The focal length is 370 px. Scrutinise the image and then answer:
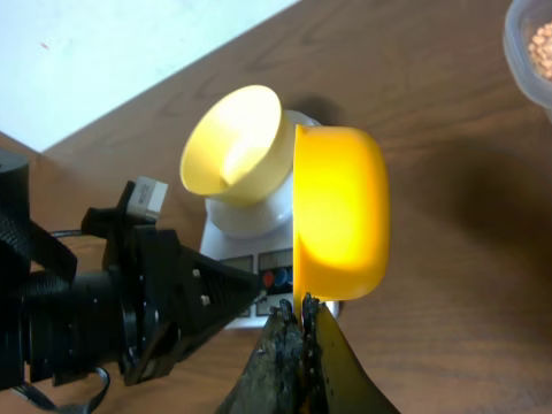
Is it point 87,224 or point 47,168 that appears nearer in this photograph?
point 87,224

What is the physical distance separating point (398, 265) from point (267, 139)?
17.7 cm

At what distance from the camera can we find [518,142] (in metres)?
0.27

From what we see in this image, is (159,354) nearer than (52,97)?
Yes

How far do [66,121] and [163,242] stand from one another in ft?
2.59

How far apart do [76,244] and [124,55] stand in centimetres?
34.6

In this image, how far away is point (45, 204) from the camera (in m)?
0.78

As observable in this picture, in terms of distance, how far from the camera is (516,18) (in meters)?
0.23

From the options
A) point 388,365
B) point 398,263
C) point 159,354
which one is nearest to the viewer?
point 159,354

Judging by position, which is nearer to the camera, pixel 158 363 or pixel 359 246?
pixel 359 246

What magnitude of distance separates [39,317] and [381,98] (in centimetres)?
33.4

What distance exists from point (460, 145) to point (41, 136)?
963mm

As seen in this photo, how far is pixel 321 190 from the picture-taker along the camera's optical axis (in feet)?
0.36

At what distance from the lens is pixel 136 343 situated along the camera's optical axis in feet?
0.70

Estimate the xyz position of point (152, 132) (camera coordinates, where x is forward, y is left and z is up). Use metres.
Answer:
(0.644, 0.211, 0.127)

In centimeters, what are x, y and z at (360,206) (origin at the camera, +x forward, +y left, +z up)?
(10.9, -2.5, 0.0)

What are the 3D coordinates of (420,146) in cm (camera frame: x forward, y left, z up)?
(31.8, -12.5, 5.2)

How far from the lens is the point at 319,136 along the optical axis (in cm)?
12.1

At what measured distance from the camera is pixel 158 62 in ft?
2.25

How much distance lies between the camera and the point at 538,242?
233mm

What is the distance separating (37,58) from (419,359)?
0.81m

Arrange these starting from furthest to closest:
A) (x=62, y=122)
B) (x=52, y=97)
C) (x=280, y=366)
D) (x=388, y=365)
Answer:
(x=62, y=122)
(x=52, y=97)
(x=388, y=365)
(x=280, y=366)

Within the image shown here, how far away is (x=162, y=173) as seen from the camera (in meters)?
0.56
